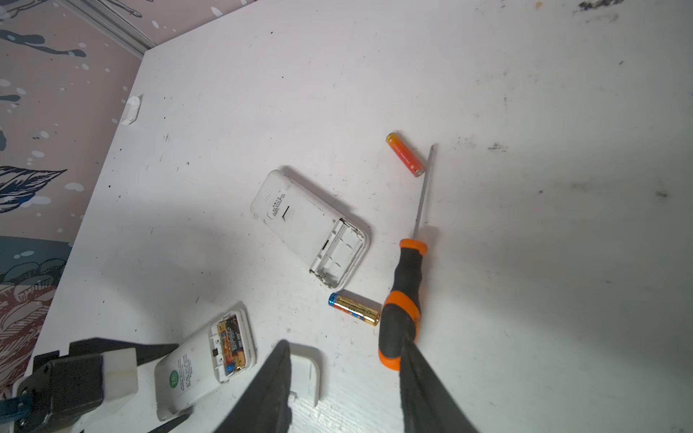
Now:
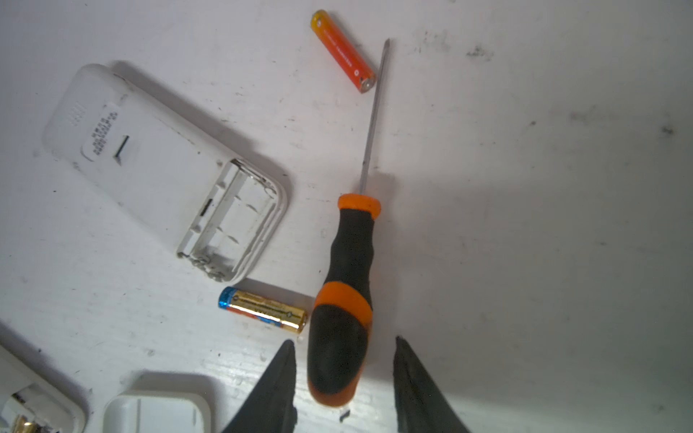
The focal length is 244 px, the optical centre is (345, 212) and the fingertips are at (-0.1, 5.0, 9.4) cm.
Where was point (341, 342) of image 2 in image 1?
[398, 327]
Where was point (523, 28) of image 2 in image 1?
[529, 129]
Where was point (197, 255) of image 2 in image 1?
[318, 272]
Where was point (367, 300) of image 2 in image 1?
[416, 305]
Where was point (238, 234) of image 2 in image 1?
[340, 261]
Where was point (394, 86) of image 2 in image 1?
[438, 171]
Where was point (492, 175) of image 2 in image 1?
[509, 227]
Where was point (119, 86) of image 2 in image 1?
[286, 180]
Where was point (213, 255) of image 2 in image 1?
[326, 273]
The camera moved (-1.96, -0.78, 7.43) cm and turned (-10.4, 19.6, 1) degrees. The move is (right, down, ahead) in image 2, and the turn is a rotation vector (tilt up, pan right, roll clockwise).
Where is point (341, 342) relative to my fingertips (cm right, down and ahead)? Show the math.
Same point in image 1: (398, 327)
Lens distortion: small
With the camera's turn undone = (398, 327) rotated by (10.4, -19.6, -1) degrees = (314, 275)
Shift in y = 275 - 342 = -67 px
Pixels from centre = 275 - 212 = 63 px
Depth = (focal length * move down - pixels from centre * move ahead) / shift = (244 * (-0.78) - 63 * 7.43) / (-67) = (-190.32 - 468.09) / (-67) = -658.41 / (-67) = 9.8 cm
Right of the camera ~ -0.2 cm
Down from the camera ~ 4.9 cm
From the fingertips = (right, down, depth) - fingertips = (-0.2, 4.9, 9.8) - (-0.1, 5.0, 9.4) = (-0.1, -0.1, 0.4) cm
Between the fingers? yes
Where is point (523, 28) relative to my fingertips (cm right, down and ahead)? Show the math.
Same point in image 1: (529, 129)
Lens distortion: small
With the camera's turn undone = (529, 129) rotated by (10.4, -19.6, -1) degrees = (428, 93)
Shift in x = 428 - 523 = -95 px
Pixels from centre = 428 - 345 = 83 px
Depth = (focal length * move right - pixels from centre * move ahead) / shift = (244 * (-1.96) - 83 * 7.43) / (-95) = (-478.24 - 616.69) / (-95) = -1094.93 / (-95) = 11.5 cm
Right of the camera ~ 8.4 cm
Down from the camera ~ -8.1 cm
From the fingertips = (right, down, depth) - fingertips = (8.4, -8.1, 11.5) - (-0.1, 5.0, 9.4) = (8.5, -13.1, 2.1) cm
Between the fingers? no
